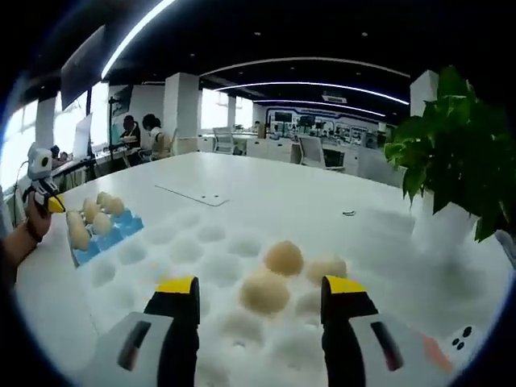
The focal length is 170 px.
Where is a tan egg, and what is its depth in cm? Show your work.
Location: (284, 258)
Opposite edges: (264, 258), (302, 258)
Size in the image = 302 - 264 = 38 px
True size: about 4.2 cm
Depth = focal length * true size / size in the image = 170 * 4.2 / 38 = 18.8 cm
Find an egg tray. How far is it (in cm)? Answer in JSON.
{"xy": [127, 223], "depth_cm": 23.3}
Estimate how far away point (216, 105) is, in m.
4.91
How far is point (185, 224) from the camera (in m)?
0.24
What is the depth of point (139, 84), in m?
2.96
